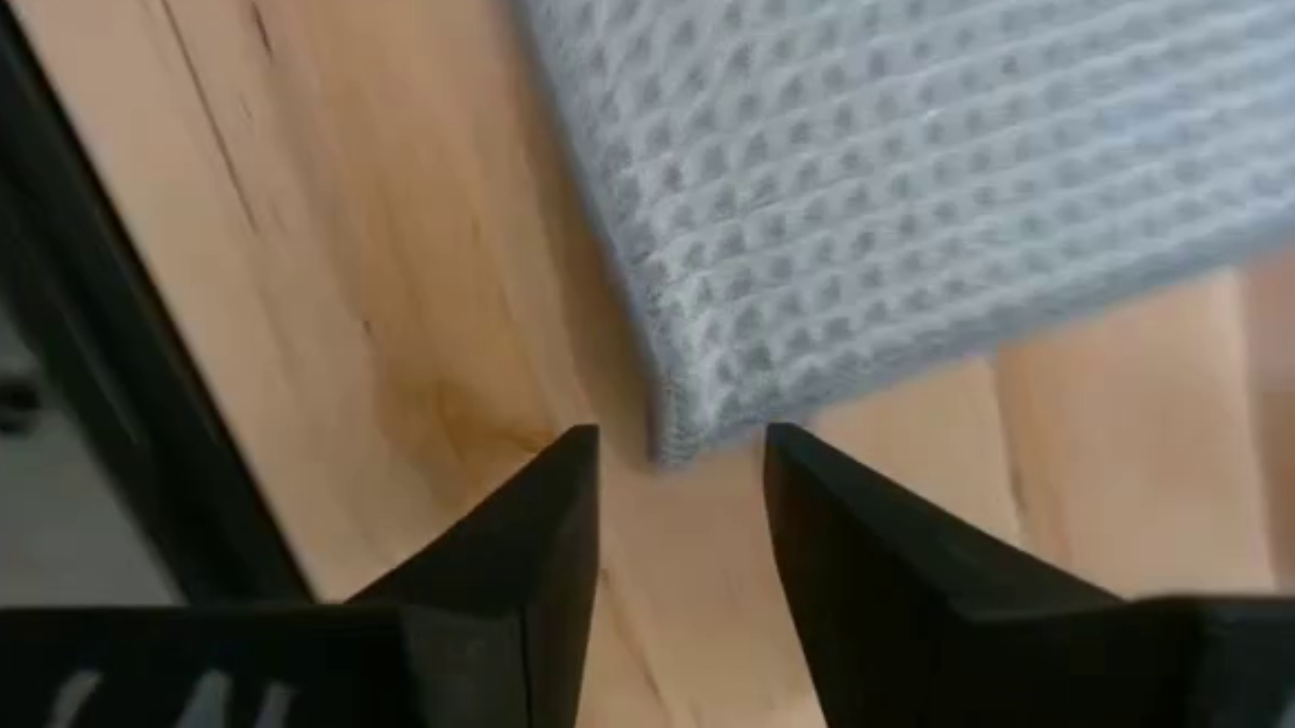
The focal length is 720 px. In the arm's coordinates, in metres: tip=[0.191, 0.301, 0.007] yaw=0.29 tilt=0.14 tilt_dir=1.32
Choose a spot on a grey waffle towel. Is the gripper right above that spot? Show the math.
Grey waffle towel: pixel (930, 133)
Going straight down, the gripper lands at: (674, 419)
Offset right in the picture ≈ 0.042 m
Offset up in the picture ≈ 0.048 m
Picture right, in the arm's axes = (cos(yaw), sin(yaw)) = (cos(0.29), sin(0.29)) = (0.958, 0.286)
Picture up, in the arm's axes = (-sin(yaw), cos(yaw)) = (-0.286, 0.958)
Move = offset right * picture right + offset up * picture up = 0.042 * (0.958, 0.286) + 0.048 * (-0.286, 0.958) = (0.027, 0.058) m
Goal = tip + move = (0.191, 0.301) + (0.027, 0.058) = (0.218, 0.359) m
Distance to move = sqrt(0.027^2 + 0.058^2) = 0.064 m
Lined up (within 0.02 m)? 0.064 >= 0.02, so no
